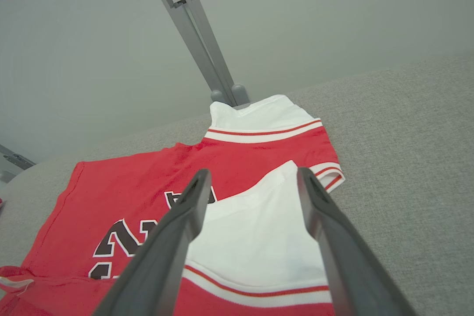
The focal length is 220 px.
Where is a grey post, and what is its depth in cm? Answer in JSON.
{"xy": [202, 43], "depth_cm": 54.4}
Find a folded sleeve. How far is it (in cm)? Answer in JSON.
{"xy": [254, 237], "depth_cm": 20.0}
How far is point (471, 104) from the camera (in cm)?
23.2
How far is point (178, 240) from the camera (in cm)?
7.1
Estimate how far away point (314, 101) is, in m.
0.318
